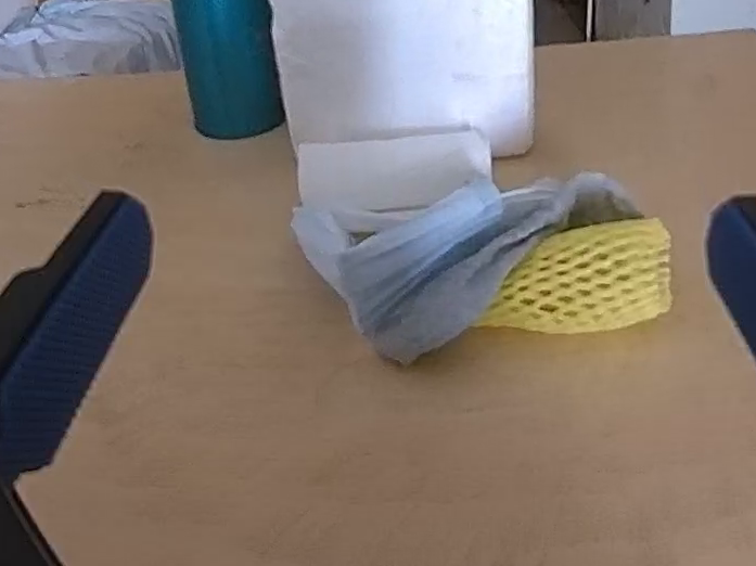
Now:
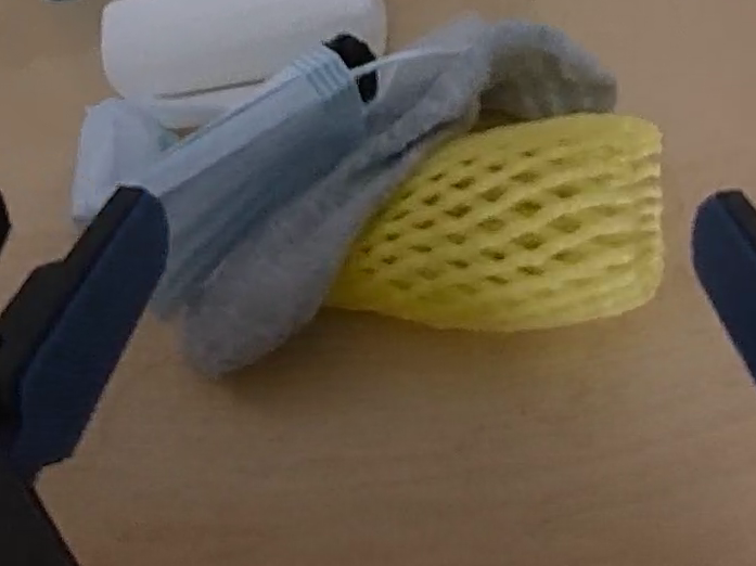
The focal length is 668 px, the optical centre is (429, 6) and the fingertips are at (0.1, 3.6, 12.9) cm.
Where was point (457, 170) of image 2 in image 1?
[559, 246]
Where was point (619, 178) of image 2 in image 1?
[649, 253]
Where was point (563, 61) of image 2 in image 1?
[616, 197]
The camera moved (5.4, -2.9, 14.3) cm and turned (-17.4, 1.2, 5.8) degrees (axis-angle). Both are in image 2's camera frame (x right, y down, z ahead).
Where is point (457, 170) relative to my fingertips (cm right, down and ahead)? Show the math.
Same point in image 1: (559, 246)
Lens distortion: too large to triangulate
Depth: about 16.7 cm
Right of the camera = (x - centre x) * depth / focal length = (457 - 429) * 16.7 / 668 = 0.7 cm
Down from the camera = (y - centre y) * depth / focal length = (170 - 6) * 16.7 / 668 = 4.1 cm
From the fingertips = (right, down, depth) - fingertips = (0.7, 4.1, 16.7) - (0.1, 3.6, 12.9) = (0.6, 0.5, 3.8) cm
Would the fingertips close on that exact spot? no
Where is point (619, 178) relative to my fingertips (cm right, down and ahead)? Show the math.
Same point in image 1: (649, 253)
Lens distortion: too large to triangulate
Depth: about 15.2 cm
Right of the camera: about 4.6 cm
Down from the camera: about 4.1 cm
From the fingertips = (right, down, depth) - fingertips = (4.6, 4.1, 15.2) - (0.1, 3.6, 12.9) = (4.5, 0.5, 2.3) cm
Would the fingertips close on that exact spot? no
